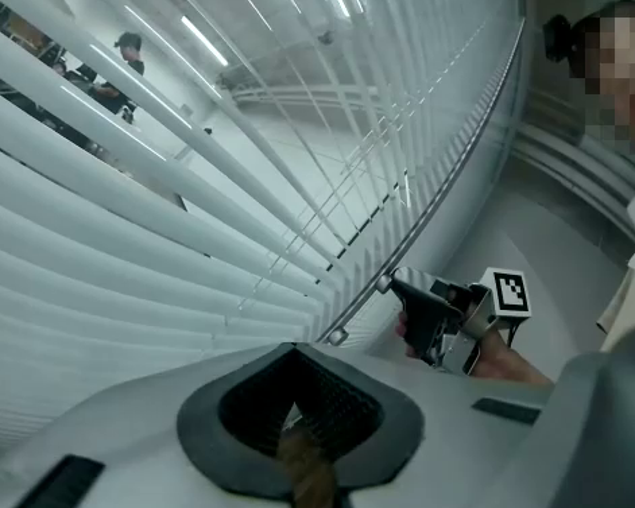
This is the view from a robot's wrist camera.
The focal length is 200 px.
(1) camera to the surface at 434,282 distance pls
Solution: I'd say 25.1 centimetres.
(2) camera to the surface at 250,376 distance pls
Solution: I'd say 6.8 centimetres.
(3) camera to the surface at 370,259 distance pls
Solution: I'd say 29.8 centimetres.
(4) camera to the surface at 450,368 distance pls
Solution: I'd say 21.7 centimetres.
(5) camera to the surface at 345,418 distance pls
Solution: I'd say 6.8 centimetres.
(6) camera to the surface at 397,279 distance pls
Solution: I'd say 27.7 centimetres.
